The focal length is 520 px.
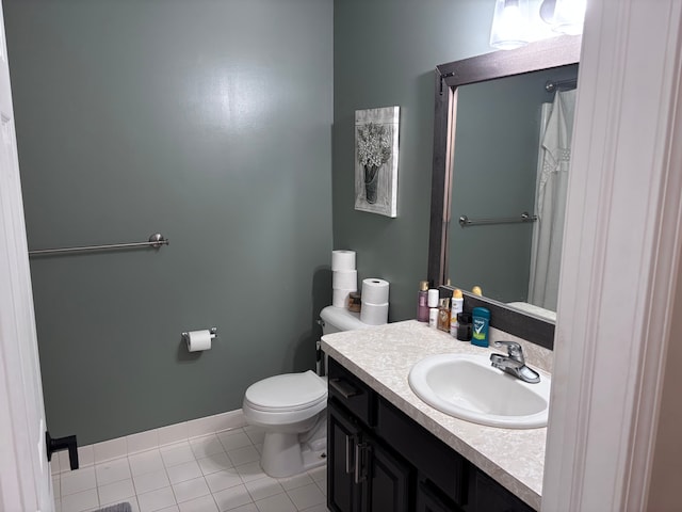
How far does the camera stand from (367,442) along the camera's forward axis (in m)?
1.73

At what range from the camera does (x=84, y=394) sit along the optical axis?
8.29 ft

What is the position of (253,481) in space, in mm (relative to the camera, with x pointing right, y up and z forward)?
(-416, -1068, 2461)

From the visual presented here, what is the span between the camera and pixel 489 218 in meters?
1.94

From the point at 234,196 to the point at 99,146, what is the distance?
0.67 meters

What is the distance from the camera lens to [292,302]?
2961 millimetres

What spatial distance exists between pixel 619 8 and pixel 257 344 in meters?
2.58

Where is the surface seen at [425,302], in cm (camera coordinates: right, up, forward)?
(35, -19, 216)

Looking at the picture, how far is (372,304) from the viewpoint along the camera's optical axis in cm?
249

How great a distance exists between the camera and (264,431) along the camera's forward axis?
2.44 m

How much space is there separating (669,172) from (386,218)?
1.93 metres

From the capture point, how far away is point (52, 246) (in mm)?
2336

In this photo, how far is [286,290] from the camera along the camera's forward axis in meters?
2.93

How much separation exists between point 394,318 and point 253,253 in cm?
84

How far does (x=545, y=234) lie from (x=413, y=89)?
90cm

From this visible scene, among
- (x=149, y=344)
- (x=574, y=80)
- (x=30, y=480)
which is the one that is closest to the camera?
(x=30, y=480)

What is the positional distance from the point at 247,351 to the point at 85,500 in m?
1.01

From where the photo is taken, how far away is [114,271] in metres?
2.48

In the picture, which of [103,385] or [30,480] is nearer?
[30,480]

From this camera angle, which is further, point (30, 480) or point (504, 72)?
point (504, 72)

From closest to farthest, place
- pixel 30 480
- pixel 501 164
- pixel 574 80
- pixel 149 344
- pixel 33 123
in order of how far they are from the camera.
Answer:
pixel 30 480, pixel 574 80, pixel 501 164, pixel 33 123, pixel 149 344

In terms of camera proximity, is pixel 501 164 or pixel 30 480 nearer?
pixel 30 480

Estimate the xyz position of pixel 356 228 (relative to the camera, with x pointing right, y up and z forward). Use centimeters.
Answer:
(8, 14, 275)
